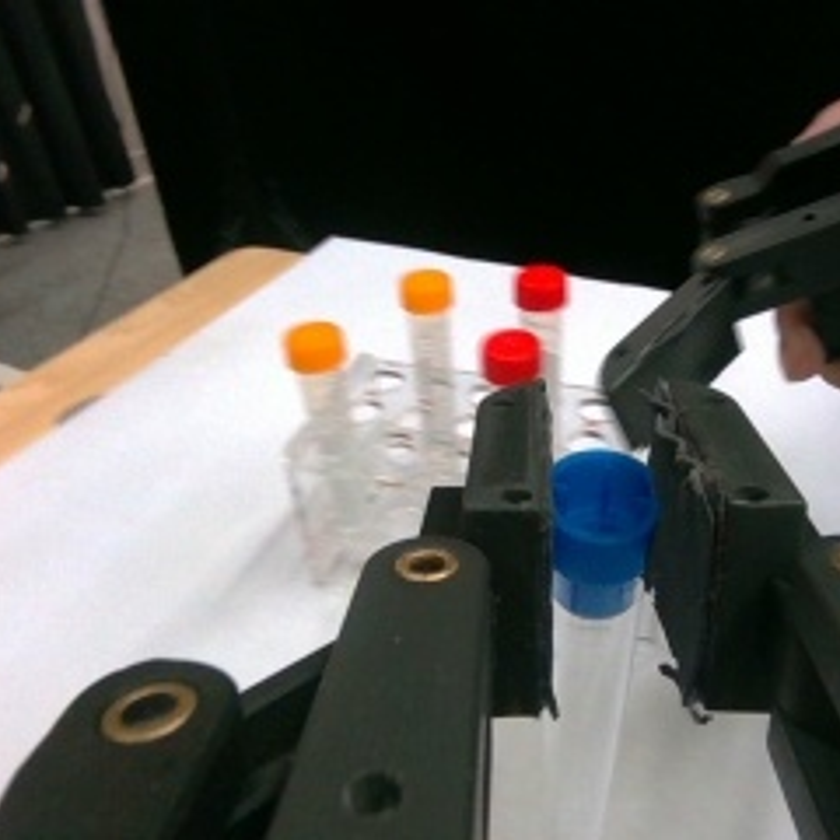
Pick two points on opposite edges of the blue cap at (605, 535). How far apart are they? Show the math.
Actual span ≈ 2.1 cm
Endpoints: (605, 449), (605, 617)
Apparent span = 617 − 449 = 168 px
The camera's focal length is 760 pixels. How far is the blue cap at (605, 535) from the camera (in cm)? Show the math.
Depth = focal length × actual span ÷ apparent span = 760 × 2.1 ÷ 168 = 9.5 cm
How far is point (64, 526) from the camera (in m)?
0.365
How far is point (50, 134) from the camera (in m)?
2.137
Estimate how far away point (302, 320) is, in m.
0.527
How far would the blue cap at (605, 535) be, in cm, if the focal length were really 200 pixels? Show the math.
Depth = focal length × actual span ÷ apparent span = 200 × 2.1 ÷ 168 = 2.5 cm
